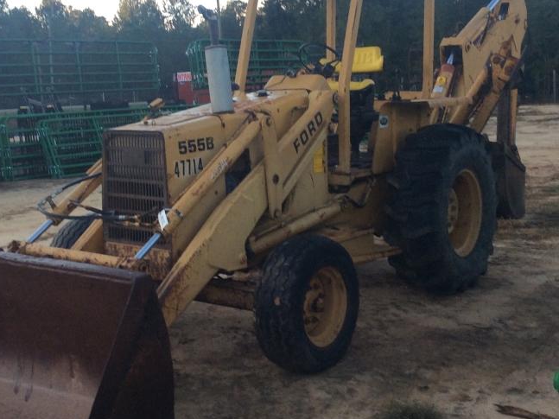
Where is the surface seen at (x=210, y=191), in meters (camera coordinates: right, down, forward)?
(-0.40, -0.11, 4.36)

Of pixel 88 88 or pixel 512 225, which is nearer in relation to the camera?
pixel 512 225

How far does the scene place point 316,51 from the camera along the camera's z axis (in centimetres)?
626

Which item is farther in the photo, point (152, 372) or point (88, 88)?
point (88, 88)

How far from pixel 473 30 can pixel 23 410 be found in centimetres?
510

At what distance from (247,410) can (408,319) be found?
1843mm

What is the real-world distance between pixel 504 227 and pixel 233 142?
190 inches

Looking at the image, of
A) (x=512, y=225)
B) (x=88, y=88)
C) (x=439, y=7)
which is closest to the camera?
(x=512, y=225)

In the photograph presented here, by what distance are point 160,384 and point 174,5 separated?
62.7m

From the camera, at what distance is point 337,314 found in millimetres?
4606

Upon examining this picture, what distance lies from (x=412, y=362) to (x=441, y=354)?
0.76 feet

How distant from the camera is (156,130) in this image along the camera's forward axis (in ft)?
14.0

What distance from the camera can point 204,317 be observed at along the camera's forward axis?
5.62m

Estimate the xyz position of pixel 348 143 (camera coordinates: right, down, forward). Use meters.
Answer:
(0.48, -0.46, 5.30)

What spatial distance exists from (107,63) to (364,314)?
1429 centimetres

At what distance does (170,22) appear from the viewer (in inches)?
2255

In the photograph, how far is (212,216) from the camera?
4.26 metres

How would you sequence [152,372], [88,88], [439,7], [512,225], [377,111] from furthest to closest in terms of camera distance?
1. [439,7]
2. [88,88]
3. [512,225]
4. [377,111]
5. [152,372]

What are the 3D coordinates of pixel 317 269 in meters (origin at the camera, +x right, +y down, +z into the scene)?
(0.22, 0.34, 4.33)

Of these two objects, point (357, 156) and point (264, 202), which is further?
point (357, 156)

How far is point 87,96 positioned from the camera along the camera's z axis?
18.0 meters

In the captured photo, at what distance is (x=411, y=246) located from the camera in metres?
5.56

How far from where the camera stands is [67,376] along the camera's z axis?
3.62 m
